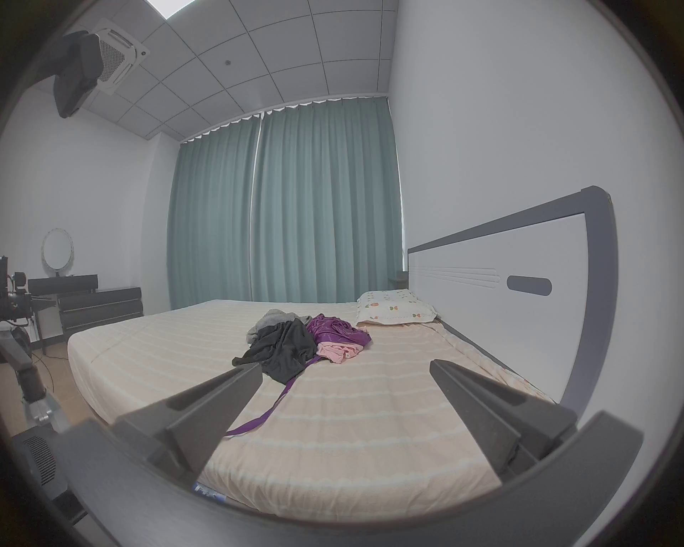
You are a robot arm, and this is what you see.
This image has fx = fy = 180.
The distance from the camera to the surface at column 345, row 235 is 1926 millimetres.
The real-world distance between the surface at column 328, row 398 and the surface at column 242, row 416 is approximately 206 millimetres.
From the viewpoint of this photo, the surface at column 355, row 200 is 1897 millimetres away.
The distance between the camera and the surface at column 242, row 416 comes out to 315 millimetres.
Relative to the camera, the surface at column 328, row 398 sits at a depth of 400 millimetres.
